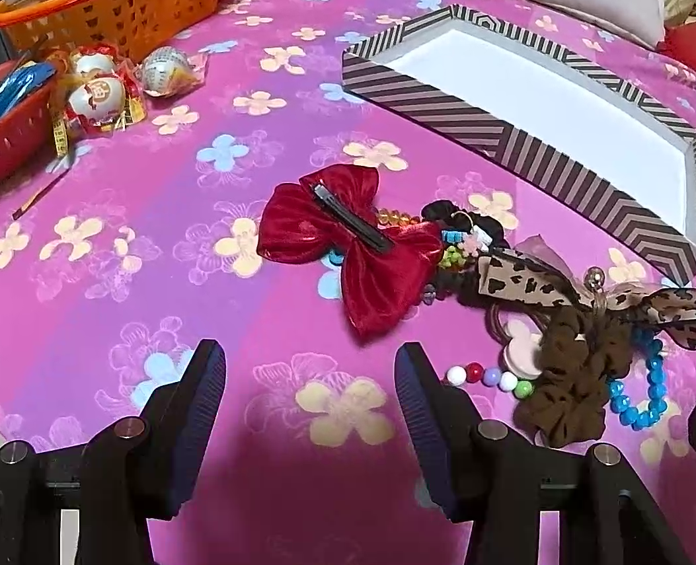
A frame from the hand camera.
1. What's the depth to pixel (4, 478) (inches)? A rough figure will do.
2 in
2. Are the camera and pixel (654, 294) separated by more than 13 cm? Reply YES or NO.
YES
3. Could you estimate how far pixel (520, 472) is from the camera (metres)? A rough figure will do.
0.07 m
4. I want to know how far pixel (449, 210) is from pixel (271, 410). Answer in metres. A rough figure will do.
0.14 m
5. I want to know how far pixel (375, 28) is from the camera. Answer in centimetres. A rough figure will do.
42 cm
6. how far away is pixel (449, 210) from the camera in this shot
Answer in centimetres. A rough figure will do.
22 cm
